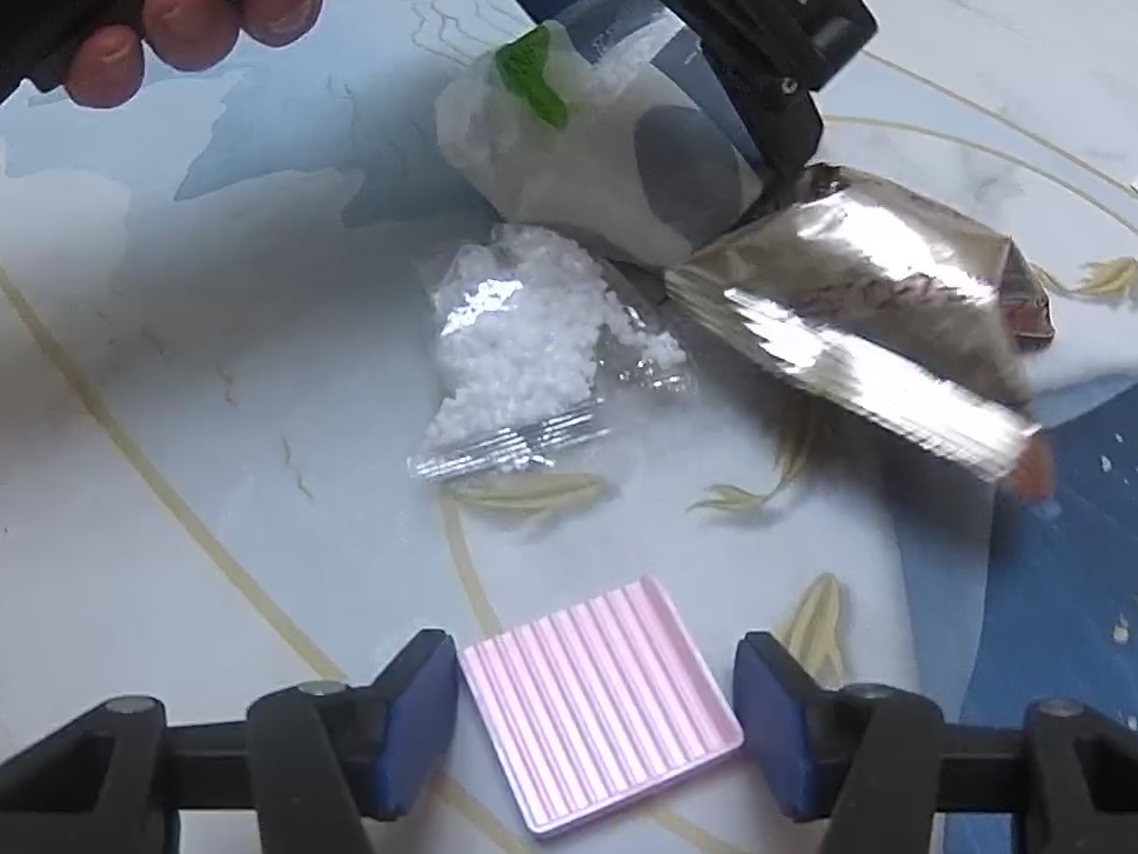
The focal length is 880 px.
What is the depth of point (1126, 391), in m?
0.216
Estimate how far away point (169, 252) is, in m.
0.242
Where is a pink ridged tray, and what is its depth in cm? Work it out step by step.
Location: (600, 696)
Edges: (494, 749), (703, 661)
Size in pixels = √((703 − 494)² + (749 − 661)²) = 227 px
Real size ≈ 4.1 cm
Distance = focal length × real size ÷ size in pixels = 880 × 4.1 ÷ 227 = 15.9 cm
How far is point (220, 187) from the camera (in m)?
0.260
